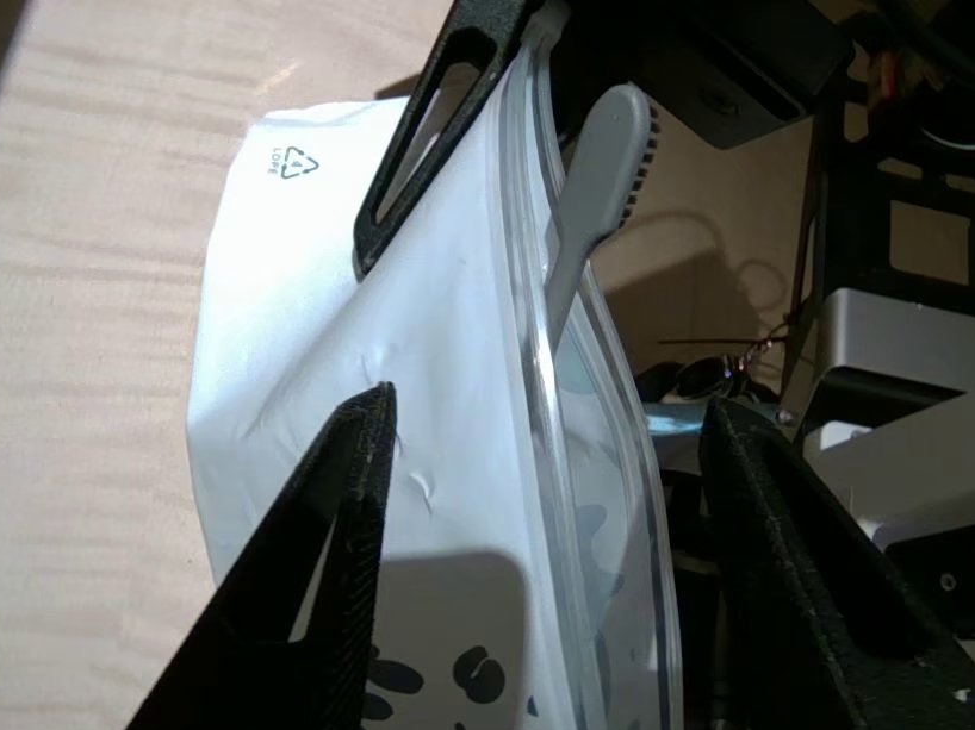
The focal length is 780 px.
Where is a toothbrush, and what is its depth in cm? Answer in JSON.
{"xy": [614, 150], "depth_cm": 12.7}
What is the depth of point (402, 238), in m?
0.154
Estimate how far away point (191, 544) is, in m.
0.230
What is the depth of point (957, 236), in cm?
49.2
